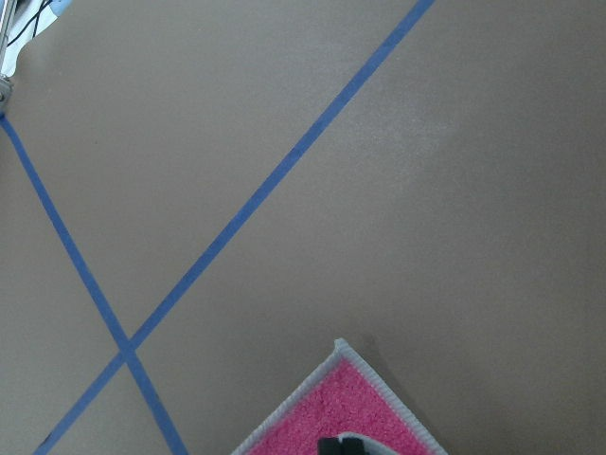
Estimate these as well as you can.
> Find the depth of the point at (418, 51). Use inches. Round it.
11 inches.
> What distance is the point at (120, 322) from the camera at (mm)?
322 millimeters.
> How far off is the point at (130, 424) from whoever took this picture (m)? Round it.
0.29 meters.
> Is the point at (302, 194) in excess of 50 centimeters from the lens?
No.
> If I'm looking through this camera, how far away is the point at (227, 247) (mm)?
298 millimeters.
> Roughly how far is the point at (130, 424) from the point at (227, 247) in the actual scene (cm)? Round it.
13 centimeters.
